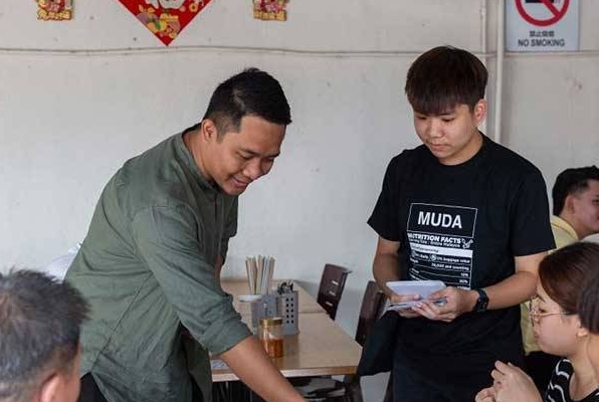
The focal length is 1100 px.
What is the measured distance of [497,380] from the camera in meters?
2.21

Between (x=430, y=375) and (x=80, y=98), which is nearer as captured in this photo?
(x=430, y=375)

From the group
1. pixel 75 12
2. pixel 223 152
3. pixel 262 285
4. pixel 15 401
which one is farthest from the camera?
pixel 75 12

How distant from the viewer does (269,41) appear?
5511 millimetres

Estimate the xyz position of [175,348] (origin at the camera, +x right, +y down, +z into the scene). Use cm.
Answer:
(-29, 35, 262)

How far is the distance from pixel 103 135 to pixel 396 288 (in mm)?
2899

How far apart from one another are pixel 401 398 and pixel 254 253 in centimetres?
270

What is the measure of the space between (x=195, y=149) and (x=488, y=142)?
87 centimetres

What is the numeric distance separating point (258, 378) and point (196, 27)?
3.42 m

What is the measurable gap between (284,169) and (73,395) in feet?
13.4

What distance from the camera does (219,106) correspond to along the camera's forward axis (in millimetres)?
2539

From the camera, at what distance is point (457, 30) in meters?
5.59

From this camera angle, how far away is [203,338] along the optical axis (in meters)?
2.36

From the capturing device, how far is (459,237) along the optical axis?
2980 millimetres

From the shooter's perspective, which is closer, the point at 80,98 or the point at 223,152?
the point at 223,152

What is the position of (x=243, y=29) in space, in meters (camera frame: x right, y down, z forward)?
(-0.27, -0.85, 5.48)

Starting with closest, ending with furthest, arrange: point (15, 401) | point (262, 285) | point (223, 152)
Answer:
point (15, 401) < point (223, 152) < point (262, 285)

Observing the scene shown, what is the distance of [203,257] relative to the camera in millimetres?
2529

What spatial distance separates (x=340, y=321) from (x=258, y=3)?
1.66 m

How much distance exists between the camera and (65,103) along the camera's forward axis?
542cm

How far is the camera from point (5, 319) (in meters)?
1.46

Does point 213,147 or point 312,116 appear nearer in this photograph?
point 213,147

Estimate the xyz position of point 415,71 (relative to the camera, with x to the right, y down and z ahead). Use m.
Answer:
(0.31, -0.35, 2.94)
